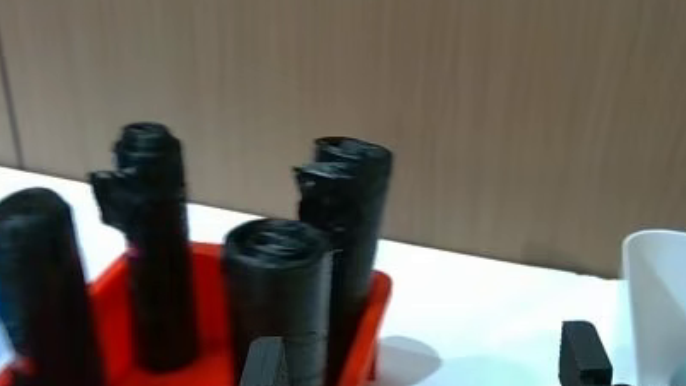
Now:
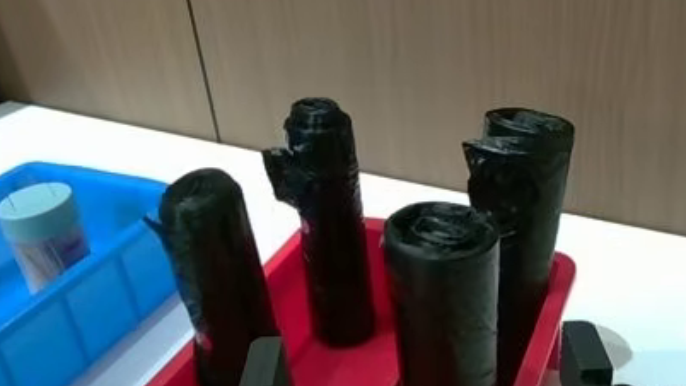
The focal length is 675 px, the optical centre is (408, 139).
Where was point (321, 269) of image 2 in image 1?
[148, 292]
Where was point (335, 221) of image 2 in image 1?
[164, 243]
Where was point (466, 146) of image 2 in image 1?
[297, 170]
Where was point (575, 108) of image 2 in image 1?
[393, 139]
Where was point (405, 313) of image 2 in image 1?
[240, 322]
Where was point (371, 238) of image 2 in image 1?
[198, 262]
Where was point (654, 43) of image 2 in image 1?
[462, 85]
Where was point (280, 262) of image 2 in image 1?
[103, 287]
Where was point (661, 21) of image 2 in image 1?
[468, 65]
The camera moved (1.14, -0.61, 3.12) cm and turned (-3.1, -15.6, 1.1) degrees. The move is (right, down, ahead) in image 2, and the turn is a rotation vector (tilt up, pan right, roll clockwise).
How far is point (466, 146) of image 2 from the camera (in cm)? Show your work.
In image 1: (297, 170)
Lens distortion: small
With the camera's turn undone = (297, 170) rotated by (3.1, 15.6, -1.1) degrees = (482, 133)
Disparity in x = 482 − 466 = 16 px
Pixels from centre = 482 − 408 = 74 px
Depth = (focal length × move right − pixels from centre × move ahead) ÷ disparity = (675 × 1.14 − 74 × 3.12) ÷ 16 = (769.5 − 230.88) ÷ 16 = 538.62 ÷ 16 = 33.7 cm
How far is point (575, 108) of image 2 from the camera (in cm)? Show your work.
In image 1: (393, 139)
Lens distortion: small
With the camera's turn undone = (393, 139) rotated by (3.1, 15.6, -1.1) degrees = (580, 100)
Disparity in y = 100 − 108 = -8 px, too small to triangulate
Depth ≈ 52.5 cm
